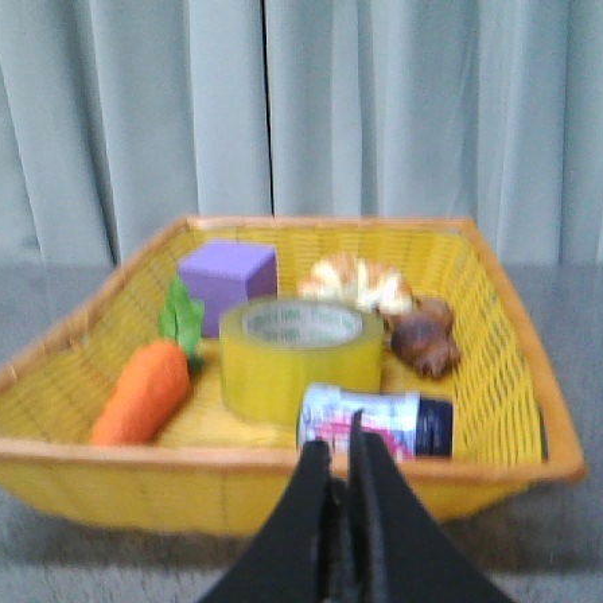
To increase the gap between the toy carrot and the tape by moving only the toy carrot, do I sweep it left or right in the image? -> left
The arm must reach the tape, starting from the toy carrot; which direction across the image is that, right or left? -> right
